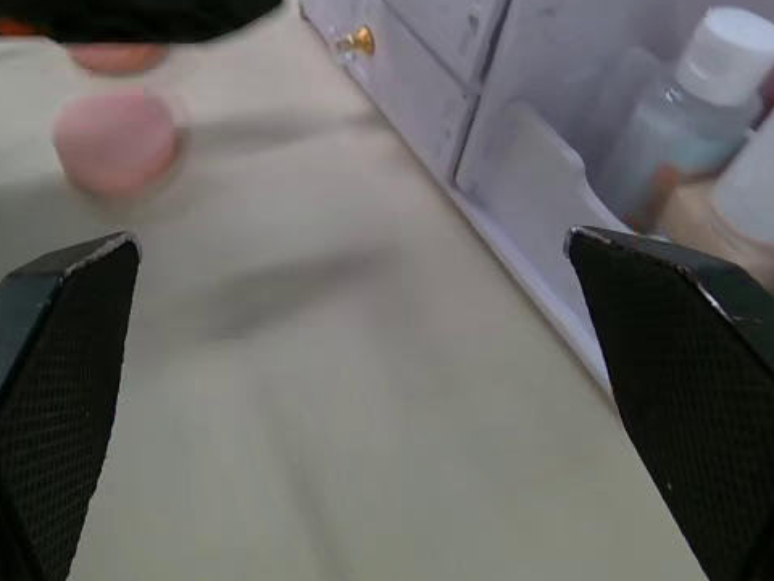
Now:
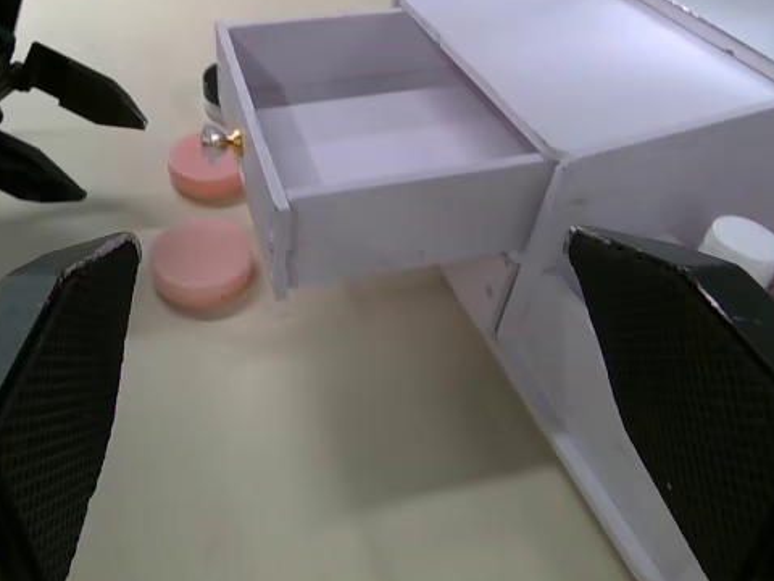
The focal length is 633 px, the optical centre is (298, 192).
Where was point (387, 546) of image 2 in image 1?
[366, 414]
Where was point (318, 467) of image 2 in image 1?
[280, 344]
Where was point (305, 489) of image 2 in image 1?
[269, 370]
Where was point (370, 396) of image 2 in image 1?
[327, 261]
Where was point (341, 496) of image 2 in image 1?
[309, 371]
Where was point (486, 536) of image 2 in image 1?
[466, 387]
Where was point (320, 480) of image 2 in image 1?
[284, 357]
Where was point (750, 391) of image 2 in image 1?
on the gripper
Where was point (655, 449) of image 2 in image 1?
on the gripper
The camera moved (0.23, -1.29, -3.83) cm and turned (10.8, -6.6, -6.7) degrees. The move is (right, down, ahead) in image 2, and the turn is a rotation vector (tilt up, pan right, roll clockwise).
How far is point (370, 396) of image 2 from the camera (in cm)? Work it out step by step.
Same point in image 1: (327, 261)
Lens distortion: small
Corrected for the turn = (327, 261) rotated by (-10.8, 6.6, 6.7) degrees = (388, 395)
Parallax in x = 388 - 370 = 18 px
Pixels from centre = 388 - 298 = 90 px
Depth = (focal length * move right - pixels from centre * move ahead) / parallax = (633 * 0.23 - 90 * (-3.83)) / 18 = (145.59 - (-344.7)) / 18 = 490.29 / 18 = 27.2 cm
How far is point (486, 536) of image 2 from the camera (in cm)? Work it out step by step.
Same point in image 1: (466, 387)
Lens distortion: small
Corrected for the turn = (466, 387) rotated by (-10.8, 6.6, 6.7) degrees = (531, 564)
Parallax in x = 531 - 486 = 45 px
Pixels from centre = 531 - 298 = 233 px
Depth = (focal length * move right - pixels from centre * move ahead) / parallax = (633 * 0.23 - 233 * (-3.83)) / 45 = (145.59 - (-892.39)) / 45 = 1037.98 / 45 = 23.1 cm
